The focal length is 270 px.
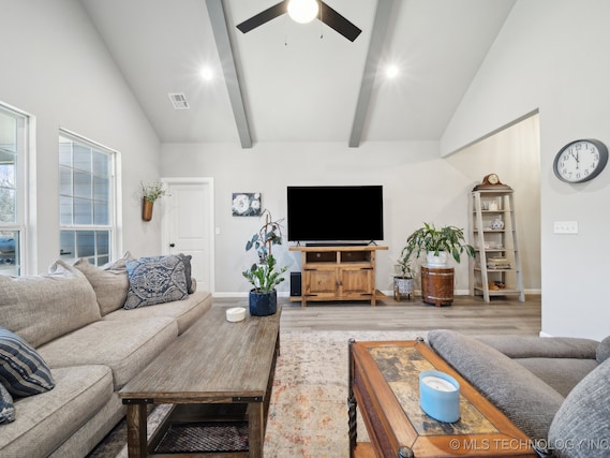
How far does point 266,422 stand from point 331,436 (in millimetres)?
373

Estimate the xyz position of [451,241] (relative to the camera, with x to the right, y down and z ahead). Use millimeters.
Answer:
(2134, 190, 3904)

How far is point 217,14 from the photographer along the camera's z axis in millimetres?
2806

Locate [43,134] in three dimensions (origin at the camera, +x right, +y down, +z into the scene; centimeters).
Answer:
(-237, -85, 237)

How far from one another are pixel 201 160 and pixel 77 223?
6.69 feet

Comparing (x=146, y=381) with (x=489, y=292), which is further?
(x=489, y=292)

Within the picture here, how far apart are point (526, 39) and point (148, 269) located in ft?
14.5

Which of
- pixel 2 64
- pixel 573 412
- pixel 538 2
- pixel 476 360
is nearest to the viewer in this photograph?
pixel 573 412

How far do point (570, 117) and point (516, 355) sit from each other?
224 cm

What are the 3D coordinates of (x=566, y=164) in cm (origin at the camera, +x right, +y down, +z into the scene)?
(230, -57, 238)

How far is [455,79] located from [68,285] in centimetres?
473

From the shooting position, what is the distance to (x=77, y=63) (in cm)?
271

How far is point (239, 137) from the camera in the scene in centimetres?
428

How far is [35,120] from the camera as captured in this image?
2295 millimetres

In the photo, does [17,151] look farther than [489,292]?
No

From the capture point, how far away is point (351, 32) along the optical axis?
88.2 inches

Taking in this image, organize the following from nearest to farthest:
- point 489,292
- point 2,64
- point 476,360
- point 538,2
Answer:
point 476,360 < point 2,64 < point 538,2 < point 489,292

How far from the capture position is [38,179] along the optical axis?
2.33 metres

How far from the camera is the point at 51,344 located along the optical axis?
159 centimetres

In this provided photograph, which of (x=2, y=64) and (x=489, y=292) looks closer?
(x=2, y=64)

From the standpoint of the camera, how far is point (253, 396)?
1117 millimetres

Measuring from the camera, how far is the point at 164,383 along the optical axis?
117 cm

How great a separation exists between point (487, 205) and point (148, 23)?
17.6ft
